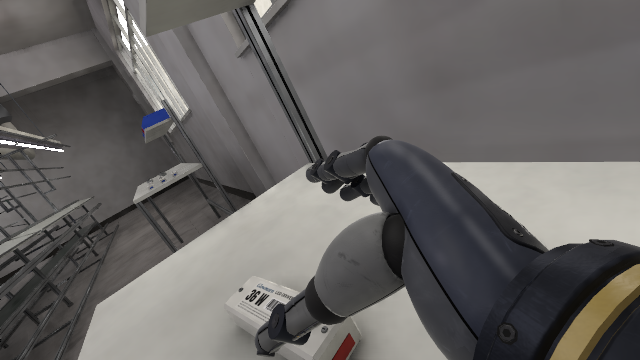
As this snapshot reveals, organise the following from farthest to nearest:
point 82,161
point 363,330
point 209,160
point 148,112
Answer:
point 82,161 > point 148,112 > point 209,160 > point 363,330

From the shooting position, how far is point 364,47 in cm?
104.7

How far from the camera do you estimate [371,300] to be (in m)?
0.104

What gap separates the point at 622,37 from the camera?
21.96 inches

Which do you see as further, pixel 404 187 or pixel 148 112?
pixel 148 112

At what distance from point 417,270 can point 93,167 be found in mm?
10828

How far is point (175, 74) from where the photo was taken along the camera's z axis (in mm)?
3369

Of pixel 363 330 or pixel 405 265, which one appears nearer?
pixel 405 265

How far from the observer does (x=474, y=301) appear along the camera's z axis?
6.7cm

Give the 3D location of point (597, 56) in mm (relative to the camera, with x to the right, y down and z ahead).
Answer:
(593, -264, 599)

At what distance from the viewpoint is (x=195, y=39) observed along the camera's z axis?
227.3 cm

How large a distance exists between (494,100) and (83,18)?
8206mm

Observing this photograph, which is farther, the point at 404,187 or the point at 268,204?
the point at 268,204

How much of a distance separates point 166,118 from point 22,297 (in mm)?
2649

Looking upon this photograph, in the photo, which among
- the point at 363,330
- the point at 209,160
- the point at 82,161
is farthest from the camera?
the point at 82,161

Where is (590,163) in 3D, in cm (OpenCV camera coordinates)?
(27.6, -1.7, 28.6)

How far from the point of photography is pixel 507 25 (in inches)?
27.02

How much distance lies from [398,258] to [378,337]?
16.3 cm

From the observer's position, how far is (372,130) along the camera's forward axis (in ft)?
4.148

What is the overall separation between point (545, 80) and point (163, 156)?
34.415 ft

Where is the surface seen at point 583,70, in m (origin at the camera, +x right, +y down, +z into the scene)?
(0.590, -0.245, 0.627)

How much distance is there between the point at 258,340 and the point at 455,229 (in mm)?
124

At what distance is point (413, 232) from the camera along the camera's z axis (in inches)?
3.47
